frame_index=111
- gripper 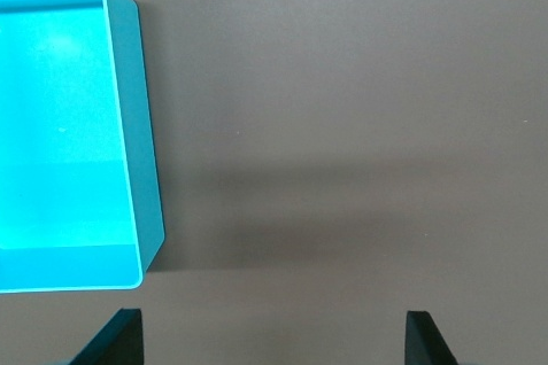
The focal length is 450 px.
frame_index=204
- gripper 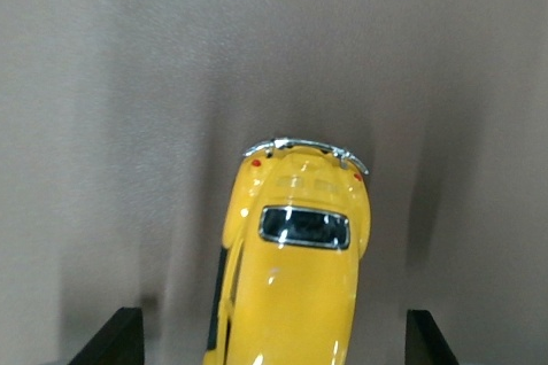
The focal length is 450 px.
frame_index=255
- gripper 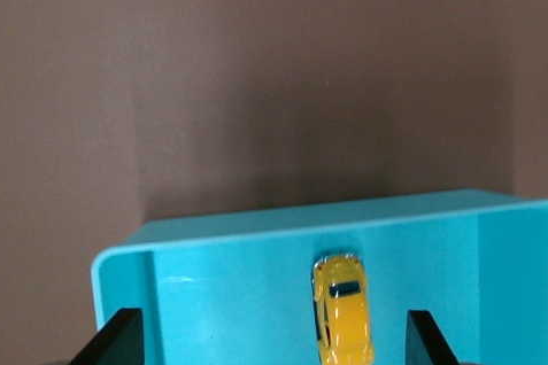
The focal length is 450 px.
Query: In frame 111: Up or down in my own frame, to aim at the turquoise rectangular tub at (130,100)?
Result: Up in the wrist-cam view.
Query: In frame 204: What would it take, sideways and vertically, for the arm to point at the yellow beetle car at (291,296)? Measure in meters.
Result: 0.007 meters to the right and 0.027 meters up to line up with the yellow beetle car at (291,296).
